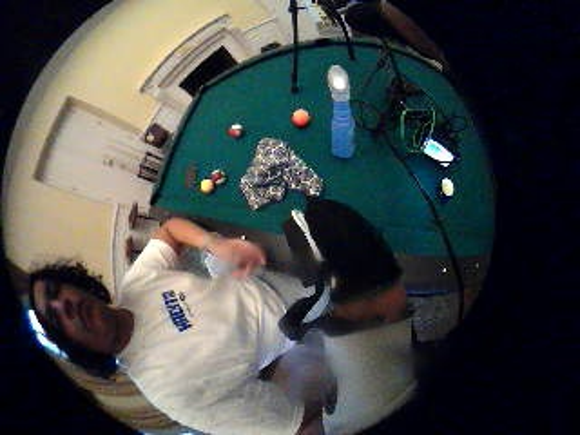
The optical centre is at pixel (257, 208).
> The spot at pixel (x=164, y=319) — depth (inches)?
about 9.5 inches
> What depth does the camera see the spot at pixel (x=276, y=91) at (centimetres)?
about 54.6 centimetres
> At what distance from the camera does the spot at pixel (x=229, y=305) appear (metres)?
about 0.343 metres
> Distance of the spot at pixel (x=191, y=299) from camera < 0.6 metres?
yes
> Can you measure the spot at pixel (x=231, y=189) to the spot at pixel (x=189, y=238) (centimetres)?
about 23.7 centimetres
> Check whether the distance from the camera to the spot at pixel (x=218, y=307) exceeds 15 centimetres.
yes
